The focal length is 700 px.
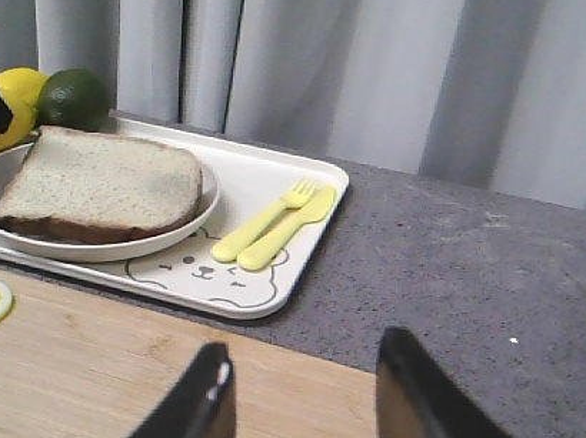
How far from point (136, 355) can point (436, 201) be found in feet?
1.17

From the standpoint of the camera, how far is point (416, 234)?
2.022 feet

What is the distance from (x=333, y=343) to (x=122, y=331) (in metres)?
0.14

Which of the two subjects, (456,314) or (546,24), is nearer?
(456,314)

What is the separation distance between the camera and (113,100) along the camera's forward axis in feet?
2.72

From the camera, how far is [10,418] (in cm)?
37.0

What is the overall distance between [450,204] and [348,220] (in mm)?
113

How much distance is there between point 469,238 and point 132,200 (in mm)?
291

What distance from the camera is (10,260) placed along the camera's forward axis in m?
0.51

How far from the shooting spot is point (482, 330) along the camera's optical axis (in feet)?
1.66

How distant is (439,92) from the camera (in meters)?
0.70

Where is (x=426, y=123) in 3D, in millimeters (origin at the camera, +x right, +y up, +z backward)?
(137, 98, -718)

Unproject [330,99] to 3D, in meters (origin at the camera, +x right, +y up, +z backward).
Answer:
(0.043, 0.135, -0.785)

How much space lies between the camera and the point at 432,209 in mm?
663

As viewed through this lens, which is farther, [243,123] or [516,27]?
[243,123]

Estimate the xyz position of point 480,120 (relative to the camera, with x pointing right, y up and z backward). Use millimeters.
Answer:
(197, 104, -736)

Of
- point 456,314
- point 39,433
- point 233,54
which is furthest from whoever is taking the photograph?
point 233,54

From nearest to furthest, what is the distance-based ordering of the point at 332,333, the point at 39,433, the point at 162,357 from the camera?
the point at 39,433 → the point at 162,357 → the point at 332,333

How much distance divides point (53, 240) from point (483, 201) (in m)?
0.40

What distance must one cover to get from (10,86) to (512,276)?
0.49 metres

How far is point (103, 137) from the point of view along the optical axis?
0.57 meters

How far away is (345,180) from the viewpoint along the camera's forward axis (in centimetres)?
67.0

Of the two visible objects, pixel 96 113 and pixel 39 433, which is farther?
pixel 96 113
